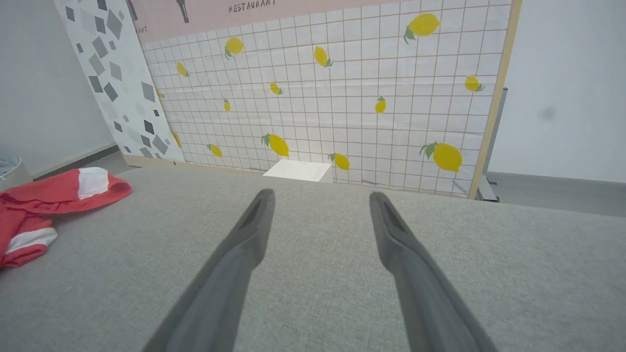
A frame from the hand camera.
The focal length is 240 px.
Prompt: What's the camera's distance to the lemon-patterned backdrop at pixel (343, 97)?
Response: It's 75.0 centimetres away.

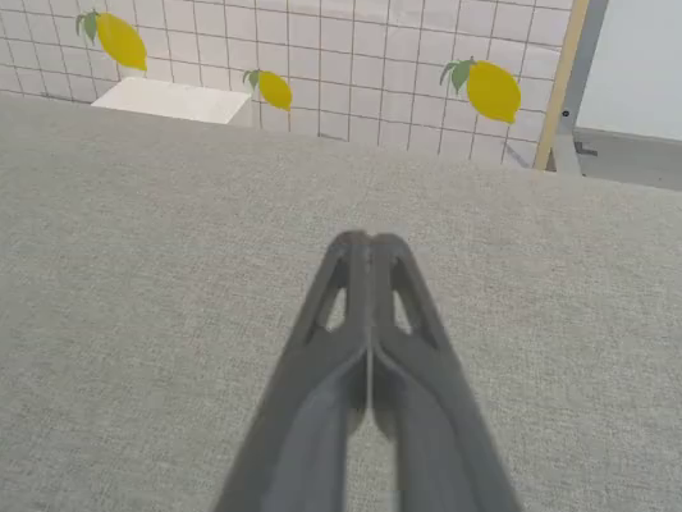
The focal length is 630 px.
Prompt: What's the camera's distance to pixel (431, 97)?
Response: It's 91.1 centimetres away.

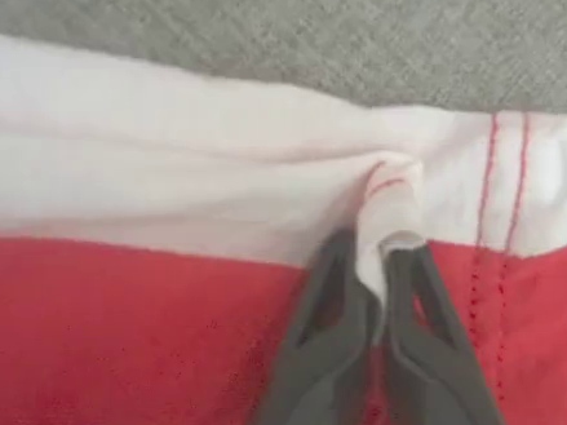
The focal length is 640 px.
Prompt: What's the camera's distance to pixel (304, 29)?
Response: It's 10.2 centimetres away.

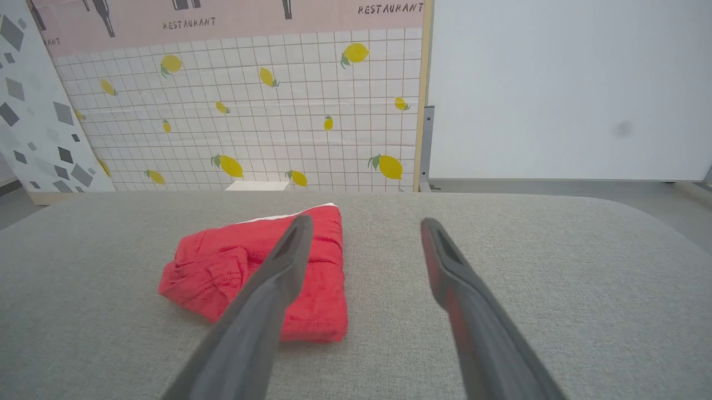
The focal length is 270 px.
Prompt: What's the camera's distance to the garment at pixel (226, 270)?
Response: It's 22.2 centimetres away.

